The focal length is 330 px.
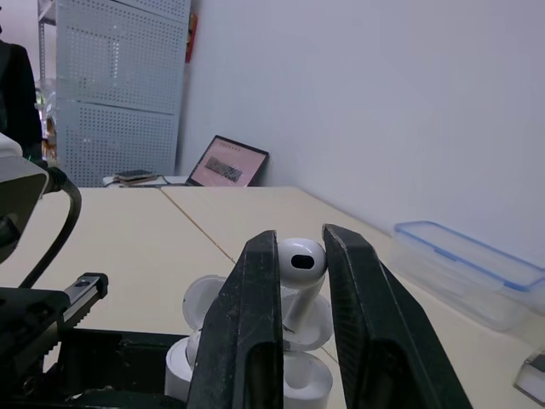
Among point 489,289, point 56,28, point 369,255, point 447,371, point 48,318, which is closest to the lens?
point 447,371

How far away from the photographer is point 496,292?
44.6cm

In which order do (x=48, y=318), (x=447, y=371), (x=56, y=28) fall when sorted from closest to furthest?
(x=447, y=371) → (x=48, y=318) → (x=56, y=28)

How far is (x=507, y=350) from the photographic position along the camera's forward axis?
41.6 centimetres

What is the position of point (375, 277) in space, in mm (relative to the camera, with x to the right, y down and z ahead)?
(22, 15, 71)

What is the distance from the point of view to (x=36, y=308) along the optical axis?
12.1 cm

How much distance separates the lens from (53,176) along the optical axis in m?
0.144

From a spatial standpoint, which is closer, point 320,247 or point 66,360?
point 320,247

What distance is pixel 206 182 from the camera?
1.187 metres

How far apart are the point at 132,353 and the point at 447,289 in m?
0.484

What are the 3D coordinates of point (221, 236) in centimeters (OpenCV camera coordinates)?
(-8.6, 5.0, 55.1)

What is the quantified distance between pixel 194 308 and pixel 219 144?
1139mm

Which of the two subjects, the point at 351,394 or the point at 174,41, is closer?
the point at 351,394

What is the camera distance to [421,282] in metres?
0.527

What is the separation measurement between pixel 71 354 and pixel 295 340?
0.096 metres

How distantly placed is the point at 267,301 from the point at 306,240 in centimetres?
3.3

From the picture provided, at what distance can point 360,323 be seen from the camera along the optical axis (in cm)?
6.3

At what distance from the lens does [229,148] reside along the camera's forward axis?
1.162 m

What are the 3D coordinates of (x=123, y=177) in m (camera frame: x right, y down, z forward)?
(-0.515, -0.097, 1.140)

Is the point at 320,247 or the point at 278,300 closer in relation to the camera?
the point at 278,300

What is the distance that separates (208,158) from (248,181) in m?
0.277

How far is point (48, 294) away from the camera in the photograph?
0.128 metres

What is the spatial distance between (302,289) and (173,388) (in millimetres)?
64
